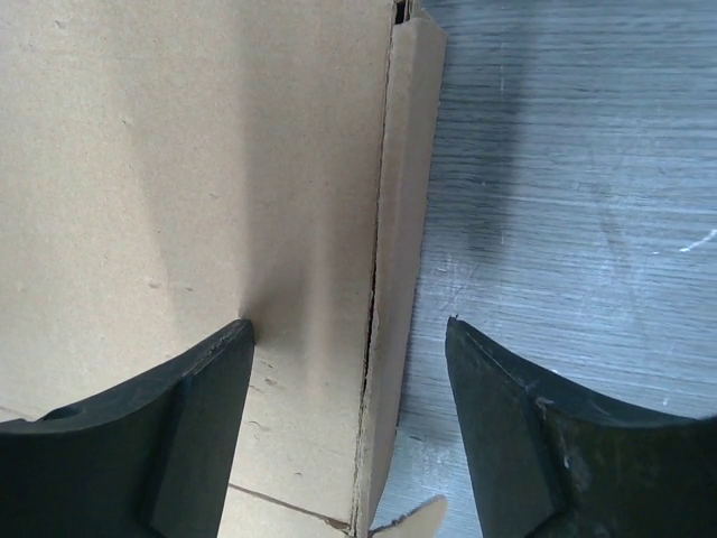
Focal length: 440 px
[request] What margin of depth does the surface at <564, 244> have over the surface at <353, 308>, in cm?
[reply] 3.3 centimetres.
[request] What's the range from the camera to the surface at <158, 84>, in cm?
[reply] 12.2 centimetres.
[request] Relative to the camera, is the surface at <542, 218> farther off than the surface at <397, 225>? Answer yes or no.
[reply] Yes.
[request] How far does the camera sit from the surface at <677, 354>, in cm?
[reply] 16.8 centimetres.
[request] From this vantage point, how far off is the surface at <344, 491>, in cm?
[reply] 15.8 centimetres.
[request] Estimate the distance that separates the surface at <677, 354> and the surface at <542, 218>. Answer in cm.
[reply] 7.6 centimetres.
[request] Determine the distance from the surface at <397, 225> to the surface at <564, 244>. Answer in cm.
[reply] 8.0 centimetres.
